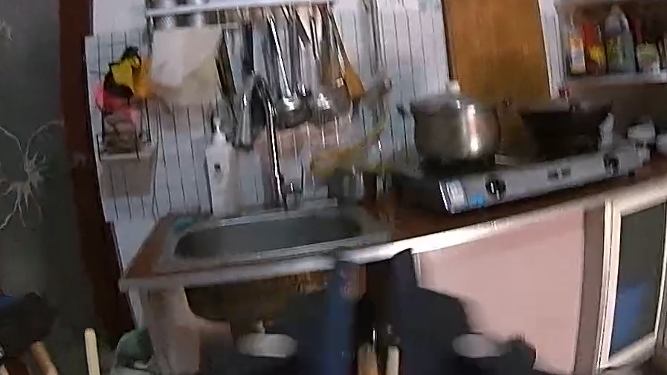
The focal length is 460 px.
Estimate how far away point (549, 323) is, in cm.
119.3
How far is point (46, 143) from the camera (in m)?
1.234
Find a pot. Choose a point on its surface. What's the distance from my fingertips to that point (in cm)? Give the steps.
Where the fingertips would meet: at (374, 264), depth ≈ 12.9 cm
Pot: at (457, 128), depth ≈ 119.3 cm
Ahead = object depth − fingertip depth = 119.3 − 12.9 = 106.4 cm
Right of the fingertips ≈ 22.7 cm
Down from the fingertips ≈ -6.2 cm
Total distance = √(ahead² + right² + down²) = √(106.4² + 22.7² + (-6.2)²) = 109.0 cm
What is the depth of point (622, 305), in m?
1.205
